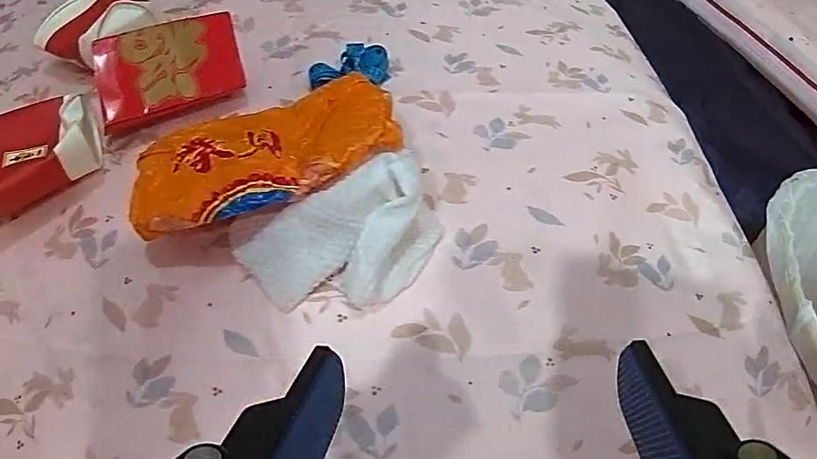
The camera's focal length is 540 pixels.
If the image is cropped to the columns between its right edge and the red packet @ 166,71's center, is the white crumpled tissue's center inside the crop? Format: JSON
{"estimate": "yes"}
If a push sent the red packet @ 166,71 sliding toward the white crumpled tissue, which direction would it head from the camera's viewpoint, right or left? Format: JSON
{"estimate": "right"}
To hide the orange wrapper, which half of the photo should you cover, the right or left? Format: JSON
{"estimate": "left"}
